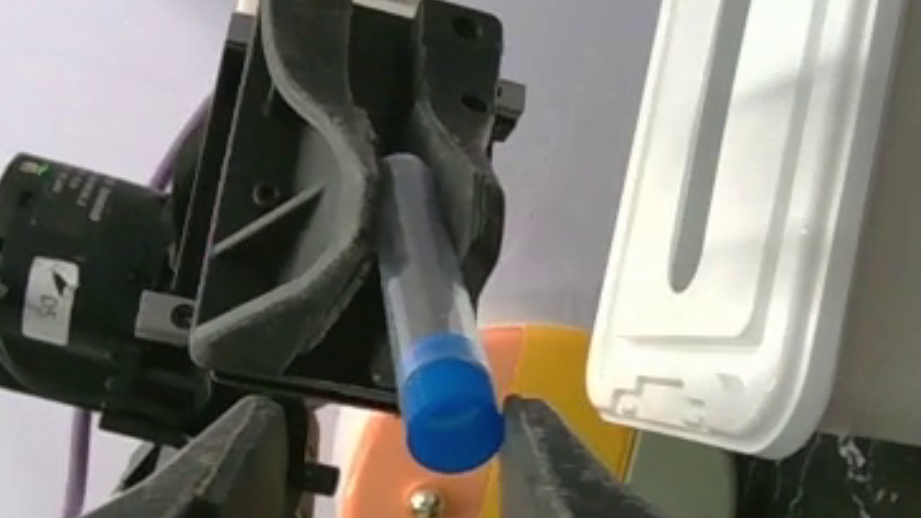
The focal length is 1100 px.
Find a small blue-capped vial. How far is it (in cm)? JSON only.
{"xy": [445, 379], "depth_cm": 14.2}
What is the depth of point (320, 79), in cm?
23.5
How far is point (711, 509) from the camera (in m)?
0.650
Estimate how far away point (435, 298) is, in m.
0.162
